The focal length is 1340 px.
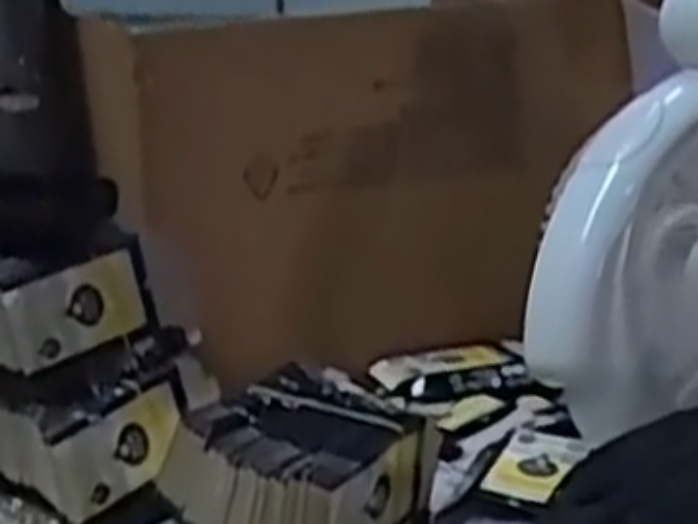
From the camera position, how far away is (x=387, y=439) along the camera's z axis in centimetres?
65.9

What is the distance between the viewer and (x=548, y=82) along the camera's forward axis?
2.919 feet

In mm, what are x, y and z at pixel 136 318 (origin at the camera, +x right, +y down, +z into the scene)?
(-118, 31, 740)

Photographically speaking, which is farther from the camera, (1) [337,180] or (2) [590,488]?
(1) [337,180]

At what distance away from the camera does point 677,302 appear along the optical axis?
2.525 ft

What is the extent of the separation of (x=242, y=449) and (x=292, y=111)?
0.263m

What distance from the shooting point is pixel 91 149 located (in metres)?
0.852

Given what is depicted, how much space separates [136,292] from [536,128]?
1.096 feet

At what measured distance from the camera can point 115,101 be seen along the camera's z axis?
2.799ft

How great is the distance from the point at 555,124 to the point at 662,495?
16.15 inches

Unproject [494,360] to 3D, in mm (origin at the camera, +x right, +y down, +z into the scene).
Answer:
(97, 66, 911)

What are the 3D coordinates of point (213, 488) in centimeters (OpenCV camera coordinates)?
(-6.7, 11.2, 65.6)

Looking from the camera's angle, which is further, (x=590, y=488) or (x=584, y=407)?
(x=584, y=407)

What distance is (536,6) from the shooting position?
32.04 inches

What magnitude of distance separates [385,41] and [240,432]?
0.267 metres

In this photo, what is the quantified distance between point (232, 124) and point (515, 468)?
283 millimetres

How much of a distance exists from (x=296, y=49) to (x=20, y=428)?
0.273 m

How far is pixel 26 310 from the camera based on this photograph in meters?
0.689

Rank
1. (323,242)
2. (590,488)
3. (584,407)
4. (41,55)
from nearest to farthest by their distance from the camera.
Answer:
1. (590,488)
2. (584,407)
3. (41,55)
4. (323,242)

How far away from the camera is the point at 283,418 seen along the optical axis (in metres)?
0.683

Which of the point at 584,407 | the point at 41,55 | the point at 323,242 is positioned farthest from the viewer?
the point at 323,242

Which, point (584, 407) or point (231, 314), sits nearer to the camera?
point (584, 407)

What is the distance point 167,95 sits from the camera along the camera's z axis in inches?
33.22
